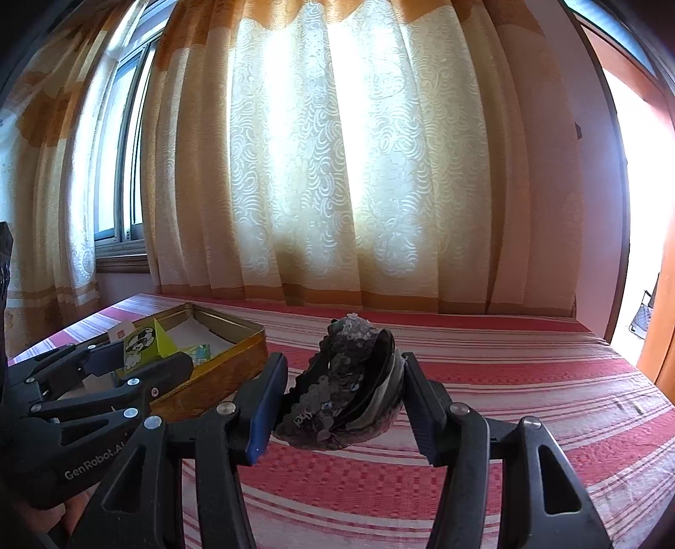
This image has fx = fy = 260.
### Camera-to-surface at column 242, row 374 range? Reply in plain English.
Seen from the camera, the surface at column 242, row 374 lies at a depth of 27.0 cm.

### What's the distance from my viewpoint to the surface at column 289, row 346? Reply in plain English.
Along the camera's viewing axis, the surface at column 289, row 346 is 37.0 cm out.

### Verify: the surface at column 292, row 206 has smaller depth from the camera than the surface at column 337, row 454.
No.

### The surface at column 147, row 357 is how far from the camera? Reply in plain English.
From where the picture was taken, the surface at column 147, row 357 is about 11.9 cm away.

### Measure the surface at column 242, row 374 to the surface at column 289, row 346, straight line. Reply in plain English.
Measured point to point, the surface at column 242, row 374 and the surface at column 289, row 346 are 10.8 cm apart.

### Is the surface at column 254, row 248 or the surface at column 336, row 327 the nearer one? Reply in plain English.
Of the surface at column 254, row 248 and the surface at column 336, row 327, the lower depth value goes to the surface at column 336, row 327.

